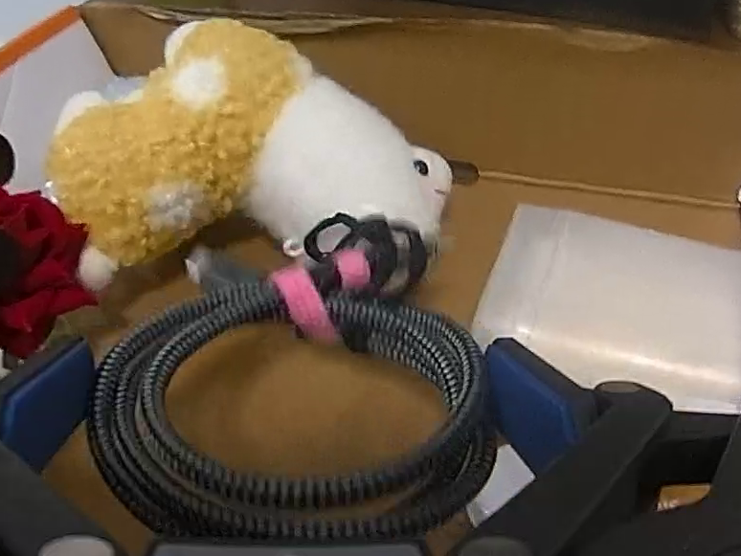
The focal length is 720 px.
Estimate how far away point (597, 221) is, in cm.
20.2
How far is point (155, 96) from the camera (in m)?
0.238
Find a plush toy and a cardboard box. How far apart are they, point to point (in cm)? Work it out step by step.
Plush toy: at (237, 123), depth ≈ 23.9 cm
Cardboard box: at (716, 145), depth ≈ 25.1 cm
Difference in the image plane ≈ 19.0 cm
Depth difference = 25.1 - 23.9 = 1.2 cm
Total distance = √(difference in the image plane² + depth difference²) = √(19.0² + 1.2²) = 19.0 cm
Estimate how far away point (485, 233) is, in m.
0.270
